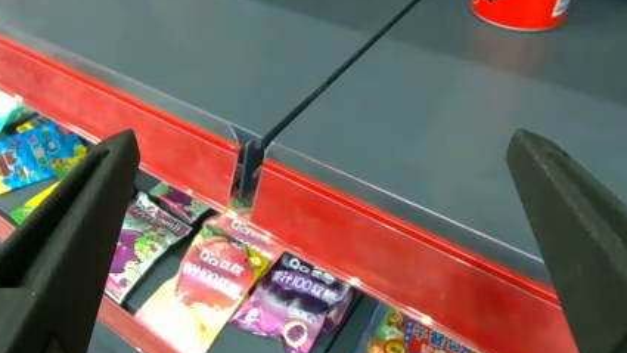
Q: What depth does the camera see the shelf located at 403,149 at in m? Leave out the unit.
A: 0.254
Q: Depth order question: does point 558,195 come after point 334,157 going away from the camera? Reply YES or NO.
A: NO
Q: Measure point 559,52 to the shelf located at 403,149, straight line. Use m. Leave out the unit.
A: 0.160
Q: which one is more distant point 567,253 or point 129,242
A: point 129,242
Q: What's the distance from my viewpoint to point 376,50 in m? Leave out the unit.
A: 0.329
